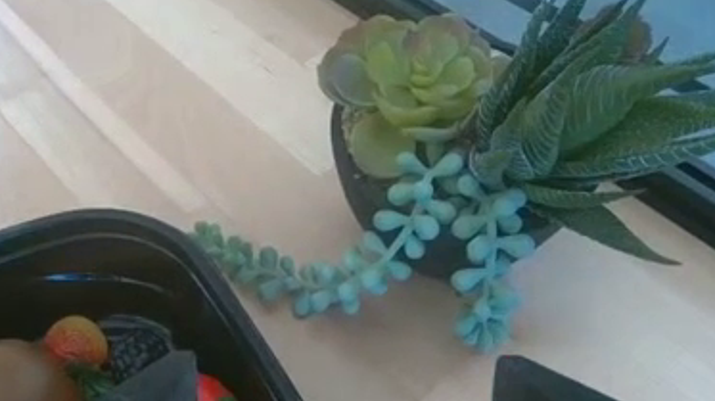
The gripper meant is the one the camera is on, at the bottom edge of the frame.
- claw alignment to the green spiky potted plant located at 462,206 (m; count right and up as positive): [+0.046, +0.007]
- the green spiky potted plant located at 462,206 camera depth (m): 0.212
